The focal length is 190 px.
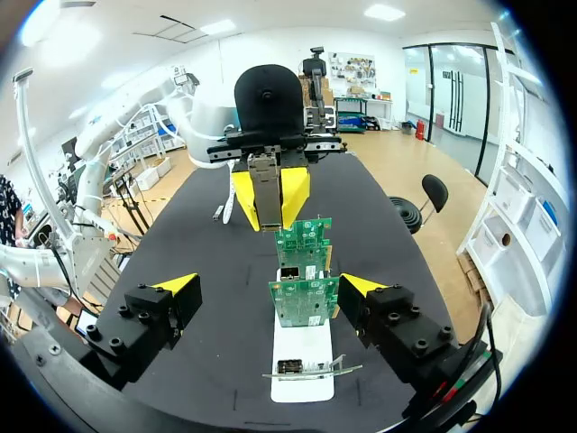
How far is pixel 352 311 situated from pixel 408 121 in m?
4.945

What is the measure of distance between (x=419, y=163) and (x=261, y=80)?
2931mm

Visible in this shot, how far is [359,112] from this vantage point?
335.1cm

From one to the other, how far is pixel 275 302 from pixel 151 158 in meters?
5.124

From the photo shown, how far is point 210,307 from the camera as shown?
277mm

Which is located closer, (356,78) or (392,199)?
(392,199)

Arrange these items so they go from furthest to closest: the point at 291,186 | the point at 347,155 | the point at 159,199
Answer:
the point at 159,199, the point at 347,155, the point at 291,186

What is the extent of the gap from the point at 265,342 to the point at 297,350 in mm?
48

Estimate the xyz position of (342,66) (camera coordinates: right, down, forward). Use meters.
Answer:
(1.344, -2.956, 2.901)

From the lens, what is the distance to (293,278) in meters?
0.150

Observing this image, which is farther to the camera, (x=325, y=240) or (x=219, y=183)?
(x=219, y=183)

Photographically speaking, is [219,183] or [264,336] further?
[219,183]

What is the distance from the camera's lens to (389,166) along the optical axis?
212.9 cm

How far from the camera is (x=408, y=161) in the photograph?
2.220m

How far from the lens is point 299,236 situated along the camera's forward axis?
21.8 centimetres

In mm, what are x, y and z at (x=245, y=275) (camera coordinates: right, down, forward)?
(-55, 117, 326)

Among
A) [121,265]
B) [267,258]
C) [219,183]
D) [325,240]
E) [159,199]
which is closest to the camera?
[325,240]

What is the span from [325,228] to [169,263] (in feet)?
1.121

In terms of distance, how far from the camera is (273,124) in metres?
0.179

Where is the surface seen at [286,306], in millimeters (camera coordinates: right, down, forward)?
(10, 96, 174)

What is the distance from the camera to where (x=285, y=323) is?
0.205 metres

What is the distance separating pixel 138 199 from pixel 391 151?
13.273 feet

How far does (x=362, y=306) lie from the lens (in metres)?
0.073
